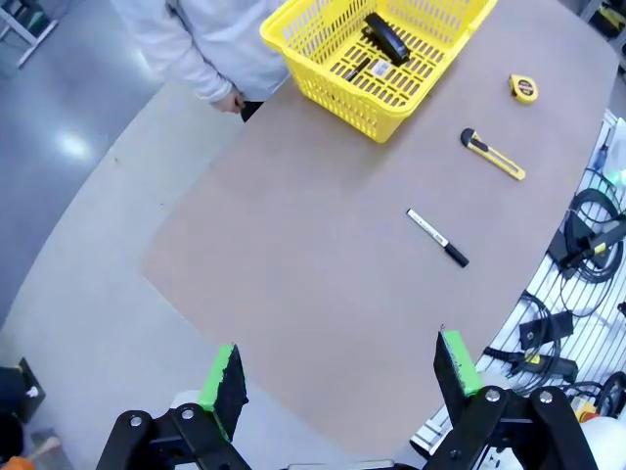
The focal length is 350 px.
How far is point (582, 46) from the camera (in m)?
0.615
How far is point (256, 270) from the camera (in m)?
0.599
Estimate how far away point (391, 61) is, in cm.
63.1
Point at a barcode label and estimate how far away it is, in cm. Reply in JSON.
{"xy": [381, 68], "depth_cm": 62.9}
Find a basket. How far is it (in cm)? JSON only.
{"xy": [323, 43], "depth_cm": 58.7}
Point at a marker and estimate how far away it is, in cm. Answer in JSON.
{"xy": [446, 245], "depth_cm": 57.0}
